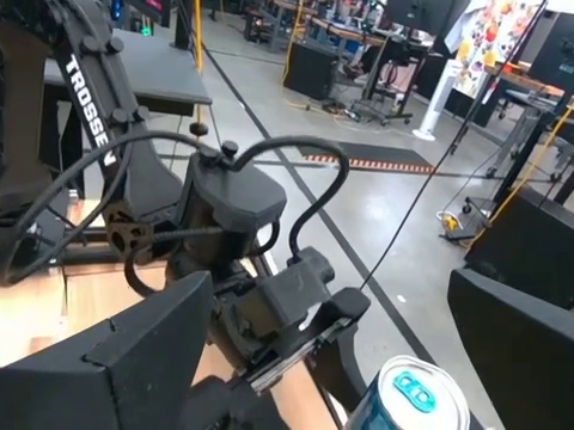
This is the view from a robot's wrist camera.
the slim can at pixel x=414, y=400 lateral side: Right.
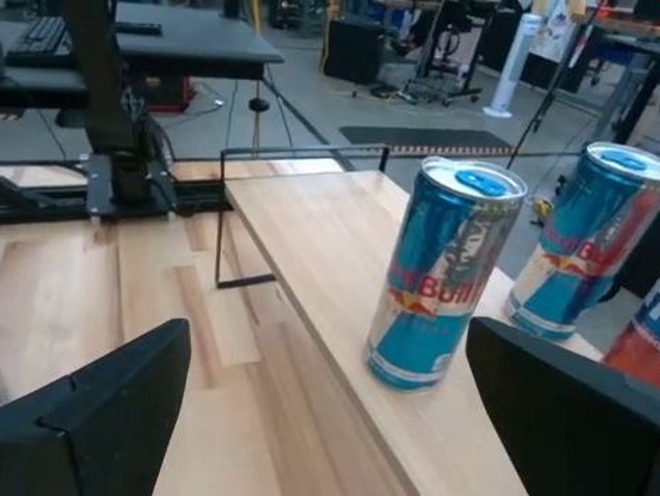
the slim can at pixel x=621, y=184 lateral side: Right.
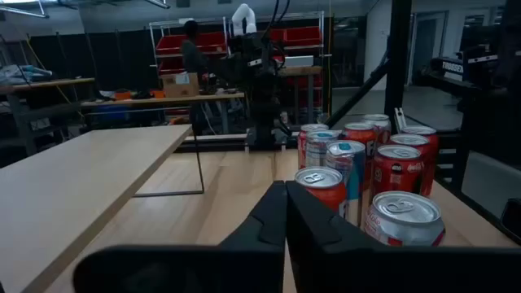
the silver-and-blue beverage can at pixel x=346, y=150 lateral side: Right.
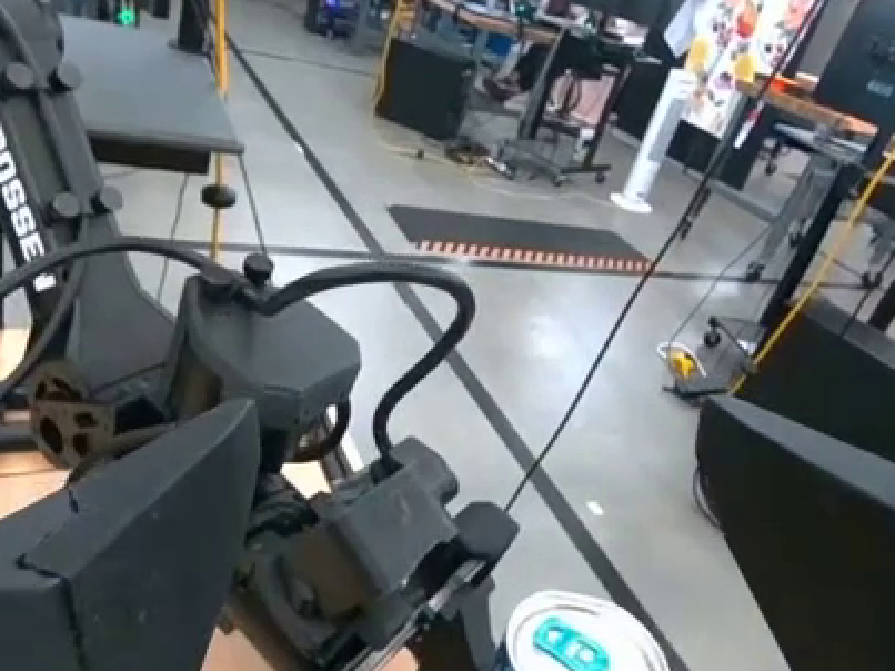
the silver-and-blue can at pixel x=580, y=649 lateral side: Right.
